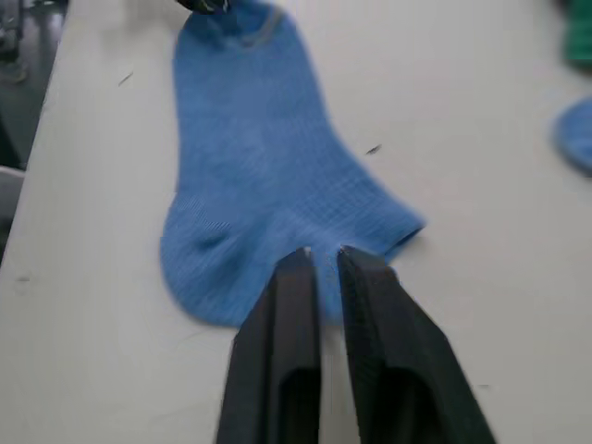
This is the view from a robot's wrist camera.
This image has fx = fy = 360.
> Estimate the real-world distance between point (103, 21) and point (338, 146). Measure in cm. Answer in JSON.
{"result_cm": 22.6}
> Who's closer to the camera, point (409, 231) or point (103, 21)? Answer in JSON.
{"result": "point (409, 231)"}
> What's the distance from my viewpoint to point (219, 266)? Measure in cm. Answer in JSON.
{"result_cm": 13.1}
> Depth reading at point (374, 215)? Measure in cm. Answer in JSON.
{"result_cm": 14.0}
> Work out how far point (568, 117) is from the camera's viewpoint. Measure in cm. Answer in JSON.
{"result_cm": 17.7}
